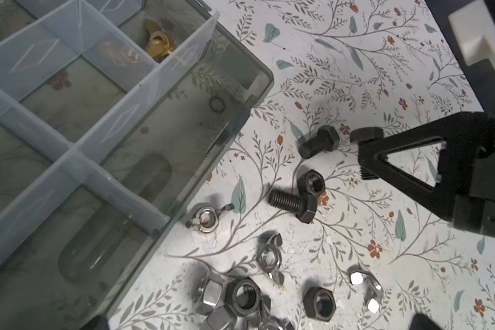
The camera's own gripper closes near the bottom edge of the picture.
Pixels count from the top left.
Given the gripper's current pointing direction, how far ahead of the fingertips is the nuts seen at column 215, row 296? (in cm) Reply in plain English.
7.7 centimetres forward.

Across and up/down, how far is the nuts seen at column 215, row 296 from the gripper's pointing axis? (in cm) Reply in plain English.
Move 2.8 centimetres left and 7.7 centimetres down.

